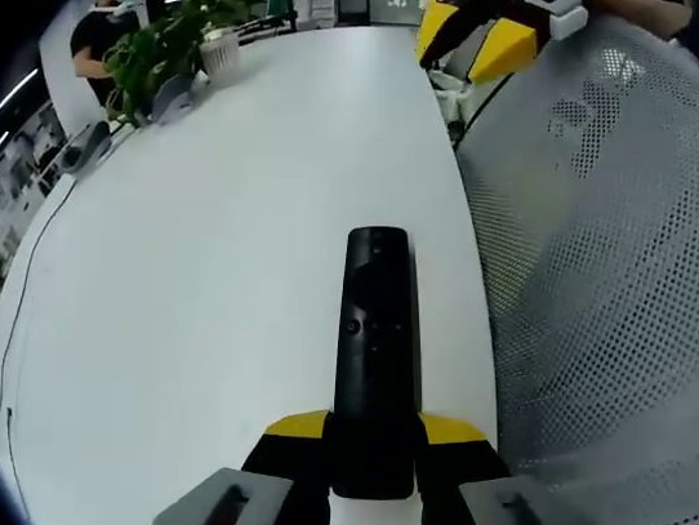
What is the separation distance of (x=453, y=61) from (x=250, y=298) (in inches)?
49.36

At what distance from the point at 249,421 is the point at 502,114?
27.6 cm

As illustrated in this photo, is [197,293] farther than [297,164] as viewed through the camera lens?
No

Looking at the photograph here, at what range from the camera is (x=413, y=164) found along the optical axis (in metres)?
0.230

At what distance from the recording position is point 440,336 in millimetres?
142

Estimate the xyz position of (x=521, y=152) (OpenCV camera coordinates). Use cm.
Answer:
(11.5, -7.8, 14.9)

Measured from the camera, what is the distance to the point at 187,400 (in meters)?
0.129

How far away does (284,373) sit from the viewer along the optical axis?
5.42 inches

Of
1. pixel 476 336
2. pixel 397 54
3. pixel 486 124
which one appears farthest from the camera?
pixel 397 54

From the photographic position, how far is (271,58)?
23.02 inches

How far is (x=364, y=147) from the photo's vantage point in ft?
0.822

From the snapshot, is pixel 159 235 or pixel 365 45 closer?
pixel 159 235

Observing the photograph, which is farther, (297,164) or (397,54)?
(397,54)

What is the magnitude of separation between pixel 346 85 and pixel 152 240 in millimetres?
347

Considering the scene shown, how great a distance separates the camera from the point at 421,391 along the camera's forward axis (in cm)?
12.6

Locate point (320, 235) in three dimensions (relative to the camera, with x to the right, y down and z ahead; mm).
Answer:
(-20, -19, 189)

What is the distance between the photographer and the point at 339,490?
87 mm

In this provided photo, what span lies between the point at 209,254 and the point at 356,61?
0.520 metres

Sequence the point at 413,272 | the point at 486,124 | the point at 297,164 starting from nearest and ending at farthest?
the point at 413,272
the point at 486,124
the point at 297,164

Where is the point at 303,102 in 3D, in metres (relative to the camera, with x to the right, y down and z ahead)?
(-0.070, -0.226, 0.335)

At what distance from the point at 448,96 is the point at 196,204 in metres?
0.847

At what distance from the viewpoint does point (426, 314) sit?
0.150 m

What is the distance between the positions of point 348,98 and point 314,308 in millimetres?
307
